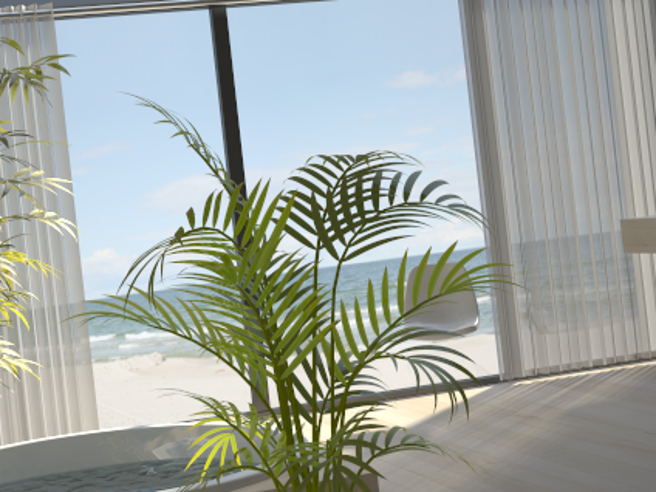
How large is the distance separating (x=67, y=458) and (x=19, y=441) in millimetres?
599

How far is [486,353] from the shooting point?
17.5 m

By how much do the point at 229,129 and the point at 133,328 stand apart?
10.5 m

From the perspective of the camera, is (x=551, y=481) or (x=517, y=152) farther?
(x=517, y=152)

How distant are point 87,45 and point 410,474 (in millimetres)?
12484

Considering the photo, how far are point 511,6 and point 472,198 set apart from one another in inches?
409

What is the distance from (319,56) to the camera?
17.3 m

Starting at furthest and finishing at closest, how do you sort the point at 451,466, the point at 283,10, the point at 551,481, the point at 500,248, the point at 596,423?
1. the point at 283,10
2. the point at 500,248
3. the point at 596,423
4. the point at 451,466
5. the point at 551,481

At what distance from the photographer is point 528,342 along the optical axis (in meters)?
7.13

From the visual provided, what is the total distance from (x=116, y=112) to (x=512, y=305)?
10536 millimetres

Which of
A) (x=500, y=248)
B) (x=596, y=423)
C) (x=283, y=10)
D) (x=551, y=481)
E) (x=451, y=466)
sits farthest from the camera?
(x=283, y=10)

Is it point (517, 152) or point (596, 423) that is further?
point (517, 152)

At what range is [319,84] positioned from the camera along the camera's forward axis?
56.7 feet

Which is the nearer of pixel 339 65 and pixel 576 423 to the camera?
pixel 576 423

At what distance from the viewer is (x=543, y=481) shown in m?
4.82

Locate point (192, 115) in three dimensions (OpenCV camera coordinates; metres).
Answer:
(-1.70, -1.64, 17.04)

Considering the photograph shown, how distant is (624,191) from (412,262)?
10.1 metres

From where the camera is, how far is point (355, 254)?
2972mm

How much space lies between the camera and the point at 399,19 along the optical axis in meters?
17.4

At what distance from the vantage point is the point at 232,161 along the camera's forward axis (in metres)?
6.73

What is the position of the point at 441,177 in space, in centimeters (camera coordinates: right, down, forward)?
(142, -87, 1744)

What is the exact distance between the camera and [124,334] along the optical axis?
16.9 m

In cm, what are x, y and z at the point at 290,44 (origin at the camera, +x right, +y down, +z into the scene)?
(-48, -255, 1723)
